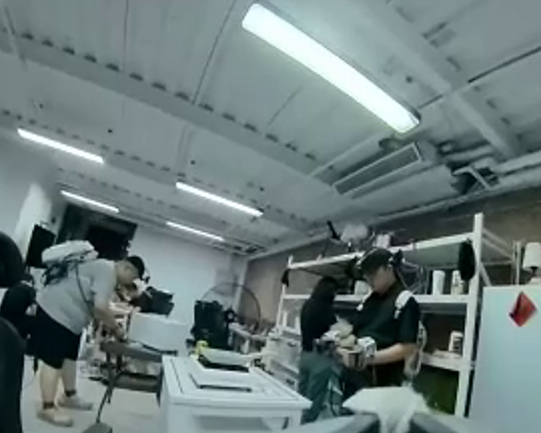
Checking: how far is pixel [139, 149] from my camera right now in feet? Approximately 14.6 feet.
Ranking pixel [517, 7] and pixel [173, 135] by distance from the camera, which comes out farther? Pixel [173, 135] is further away.
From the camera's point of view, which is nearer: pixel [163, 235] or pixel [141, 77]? Closer: pixel [141, 77]
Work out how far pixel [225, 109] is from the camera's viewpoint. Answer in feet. Looks like 10.1 feet.
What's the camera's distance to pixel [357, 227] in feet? Approximately 10.0 feet.
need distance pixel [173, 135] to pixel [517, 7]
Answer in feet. I get 11.8 feet.
